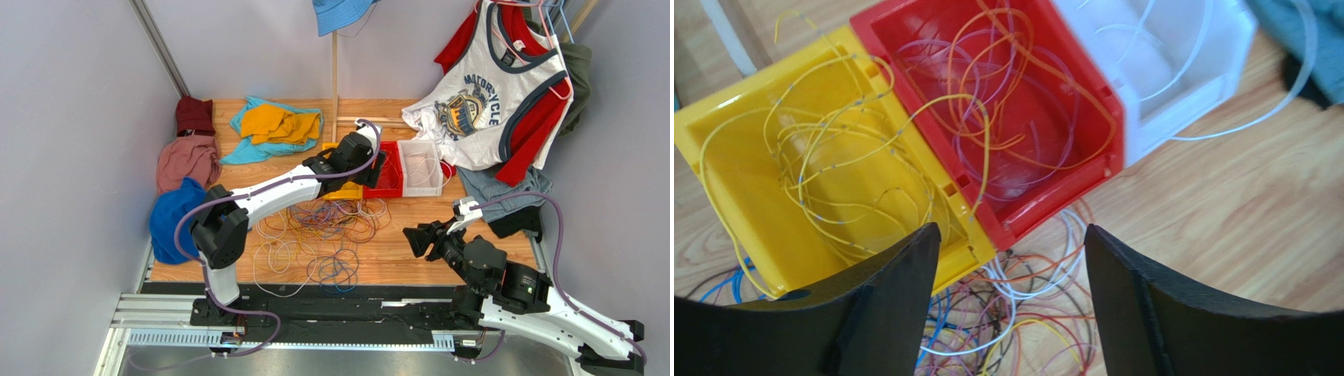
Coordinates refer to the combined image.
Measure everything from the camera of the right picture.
if the hand moves 17 cm straight ahead, does it still fall short of the red bin at <1051, 204>
Write 1 for yes and 0 for no.
0
By how much should the gripper move forward to bring its tips level with the yellow bin at <737, 212> (centimetres)?
3.2
Figure out whether the yellow bin at <737, 212> lies left or right of the hand.
left
